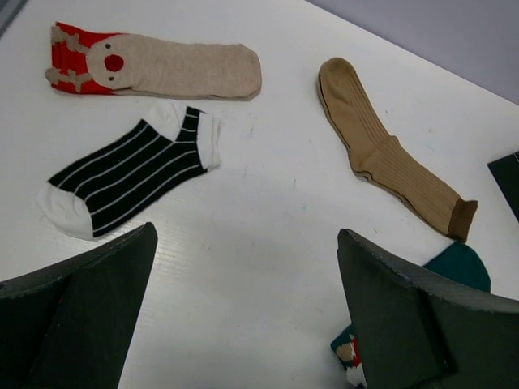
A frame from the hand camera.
Sorting the beige sock @ (163, 69) and the striped sock @ (130, 174) by pixel row counted from the top, smallest first, which ends up first in the list: the striped sock @ (130, 174) or the beige sock @ (163, 69)?
the beige sock
After a left-right mirror of this image, would the beige sock @ (163, 69) sit in the left or right half?
right
If the gripper ignored the item closer to the image's top edge, which of the striped sock @ (130, 174) or the beige sock @ (163, 69) would it pick?
the striped sock
